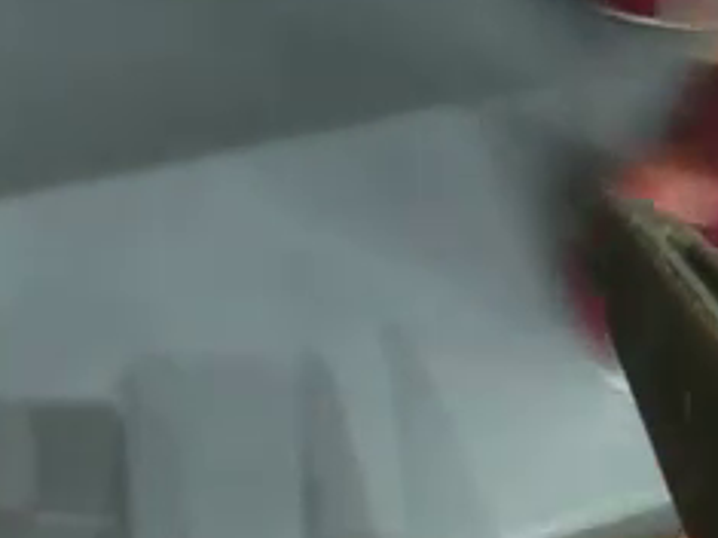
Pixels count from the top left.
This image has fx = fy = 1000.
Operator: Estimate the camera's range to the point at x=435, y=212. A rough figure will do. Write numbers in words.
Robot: Twenty-nine centimetres
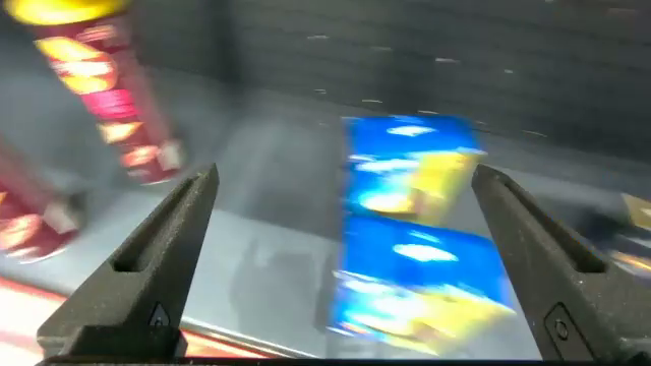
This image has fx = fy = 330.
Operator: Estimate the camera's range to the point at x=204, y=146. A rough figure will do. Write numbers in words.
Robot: Forty-three centimetres
